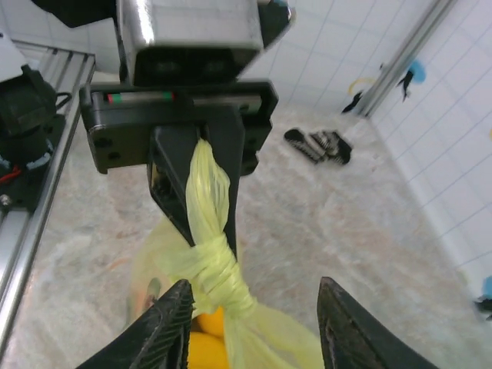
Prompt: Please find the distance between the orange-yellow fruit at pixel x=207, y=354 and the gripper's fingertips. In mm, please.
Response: It measures 291 mm.

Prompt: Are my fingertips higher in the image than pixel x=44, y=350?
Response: Yes.

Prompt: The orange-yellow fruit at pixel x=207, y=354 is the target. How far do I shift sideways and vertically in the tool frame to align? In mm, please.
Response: The gripper should go 50 mm left and 245 mm down.

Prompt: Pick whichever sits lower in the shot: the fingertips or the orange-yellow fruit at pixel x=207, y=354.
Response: In the shot, the orange-yellow fruit at pixel x=207, y=354 appears lower than the fingertips.

